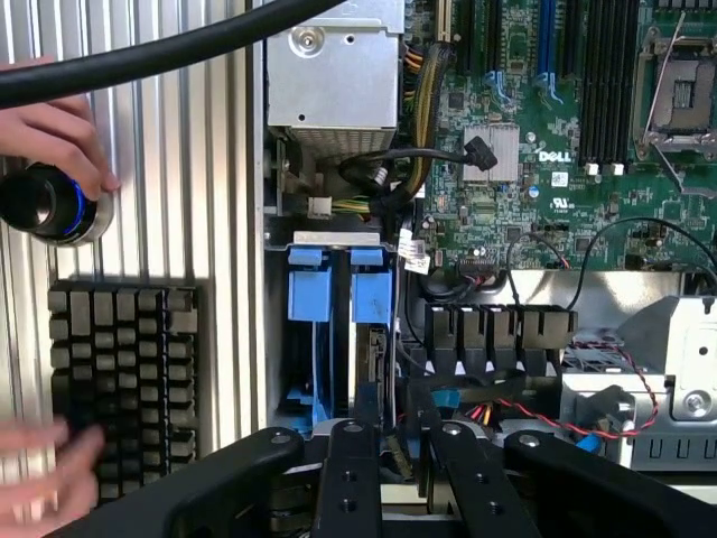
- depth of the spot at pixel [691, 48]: 34.8 centimeters
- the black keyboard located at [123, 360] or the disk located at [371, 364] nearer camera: the disk
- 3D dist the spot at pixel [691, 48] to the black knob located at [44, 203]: 51.9 centimeters
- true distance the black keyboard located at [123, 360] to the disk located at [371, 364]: 23.6 centimeters
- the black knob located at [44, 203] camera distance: 33.0 centimeters
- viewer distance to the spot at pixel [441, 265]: 37.1 centimeters
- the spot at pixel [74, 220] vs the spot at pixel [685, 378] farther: the spot at pixel [74, 220]
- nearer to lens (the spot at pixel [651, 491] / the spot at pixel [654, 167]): the spot at pixel [651, 491]
